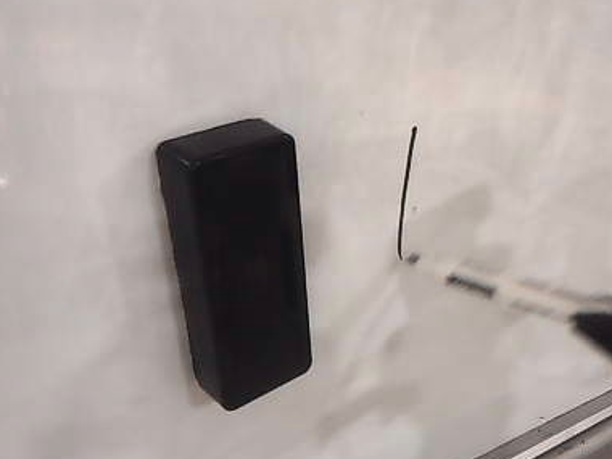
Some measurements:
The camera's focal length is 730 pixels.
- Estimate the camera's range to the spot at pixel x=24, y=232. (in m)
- 0.282 metres
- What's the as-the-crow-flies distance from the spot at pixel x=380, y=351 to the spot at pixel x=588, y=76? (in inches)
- 8.4 inches
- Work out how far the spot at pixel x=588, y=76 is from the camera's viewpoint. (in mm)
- 438 millimetres
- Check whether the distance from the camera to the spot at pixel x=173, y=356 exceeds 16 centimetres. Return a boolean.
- true
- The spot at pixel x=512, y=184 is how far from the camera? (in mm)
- 437 millimetres
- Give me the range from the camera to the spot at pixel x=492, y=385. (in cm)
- 51.6 centimetres
